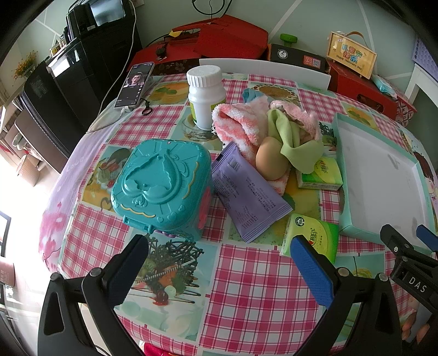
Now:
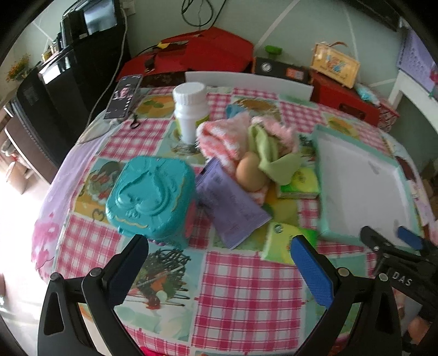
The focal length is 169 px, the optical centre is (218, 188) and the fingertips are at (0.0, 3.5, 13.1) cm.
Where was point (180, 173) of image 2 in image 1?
[193, 157]
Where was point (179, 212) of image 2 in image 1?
[192, 200]
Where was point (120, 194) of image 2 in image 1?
[126, 180]
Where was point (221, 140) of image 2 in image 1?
[238, 124]
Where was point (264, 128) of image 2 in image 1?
[285, 112]
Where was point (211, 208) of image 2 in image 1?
[227, 197]
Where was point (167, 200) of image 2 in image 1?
[178, 186]
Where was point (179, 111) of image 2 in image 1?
[193, 94]
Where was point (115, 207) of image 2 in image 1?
[120, 195]
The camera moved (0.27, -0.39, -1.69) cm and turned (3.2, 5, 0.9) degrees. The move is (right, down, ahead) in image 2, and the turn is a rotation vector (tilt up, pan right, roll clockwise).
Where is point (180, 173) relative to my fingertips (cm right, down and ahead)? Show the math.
Match in image 1: (193, 157)
Lens distortion: small
With the camera's turn undone = (193, 157) rotated by (-3.2, -5, -0.9) degrees = (178, 167)
Disparity in y = 167 - 173 = -6 px, too small to triangulate
Depth ≈ 14.9 cm
Right of the camera = (x - centre x) * depth / focal length = (180 - 218) * 14.9 / 169 = -3.4 cm
Down from the camera = (y - centre y) * depth / focal length = (173 - 188) * 14.9 / 169 = -1.3 cm
Offset = (right, down, depth) - fingertips = (-3.4, -1.3, 14.9) - (0.0, 3.5, 13.1) = (-3.4, -4.8, 1.8) cm
Between the fingers? no
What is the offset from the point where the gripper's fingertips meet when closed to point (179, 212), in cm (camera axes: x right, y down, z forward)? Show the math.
Match in image 1: (192, 200)
Lens distortion: small
With the camera's turn undone = (192, 200) rotated by (-3.2, -5, -0.9) degrees = (177, 210)
Disparity in x = 177 - 179 = -2 px, too small to triangulate
Depth ≈ 13.3 cm
Right of the camera = (x - centre x) * depth / focal length = (179 - 218) * 13.3 / 169 = -3.1 cm
Down from the camera = (y - centre y) * depth / focal length = (212 - 188) * 13.3 / 169 = 1.9 cm
Offset = (right, down, depth) - fingertips = (-3.1, 1.9, 13.3) - (0.0, 3.5, 13.1) = (-3.1, -1.6, 0.2) cm
Between the fingers? maybe
